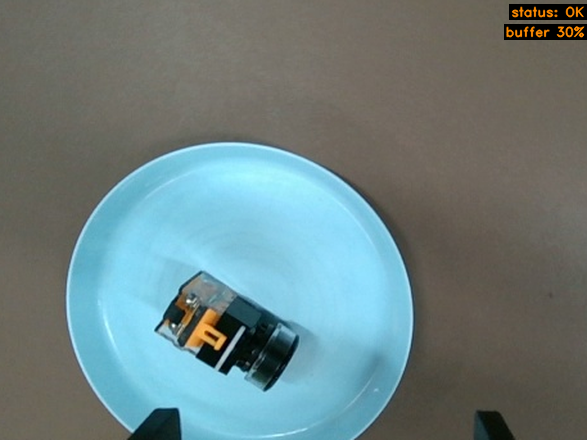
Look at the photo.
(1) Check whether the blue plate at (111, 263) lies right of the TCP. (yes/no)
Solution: no
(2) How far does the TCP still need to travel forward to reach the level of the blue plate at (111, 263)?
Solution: 11.2 centimeters
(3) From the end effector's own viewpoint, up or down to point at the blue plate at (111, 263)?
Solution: up
